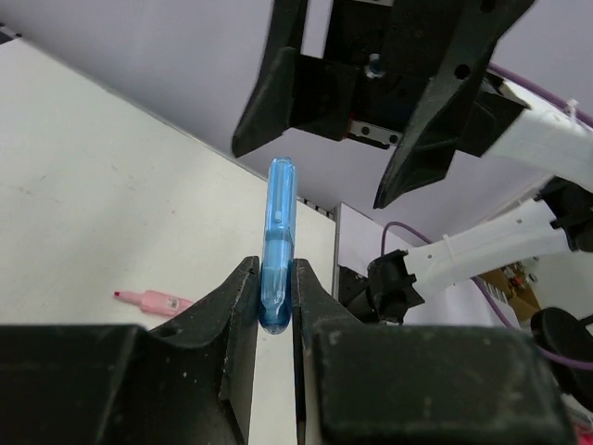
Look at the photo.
<question>Say the depth of the blue marker near x=274, y=308. Use mm. Roughly is fine. Just the number.</question>
<answer>131</answer>
<question>Estimate, in the real 3D scene, the distance from the blue marker near x=274, y=308 to the pink marker near x=153, y=301. Use mm. Roughly is fine. Just the number.</question>
<answer>361</answer>
<question>Please work out how wide the blue marker near x=274, y=308 is. Use mm. Roughly is fine. Just the number.</question>
<answer>12</answer>
